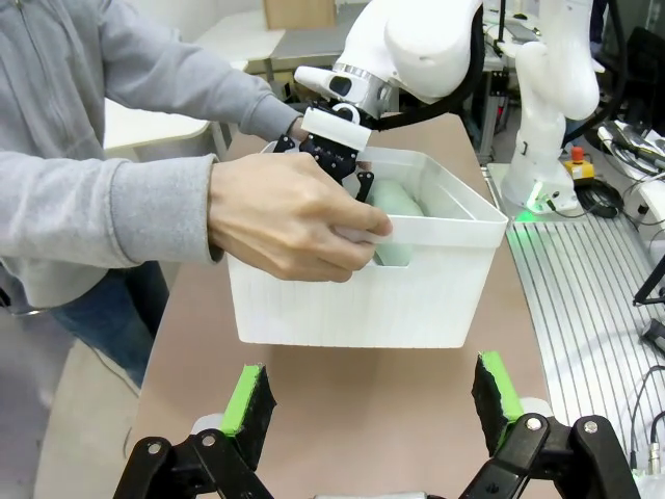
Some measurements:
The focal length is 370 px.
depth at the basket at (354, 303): 36.7 cm
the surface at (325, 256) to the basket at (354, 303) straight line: 11.8 cm
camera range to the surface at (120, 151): 104.8 cm
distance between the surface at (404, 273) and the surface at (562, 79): 58.2 cm
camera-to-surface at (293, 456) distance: 44.3 cm
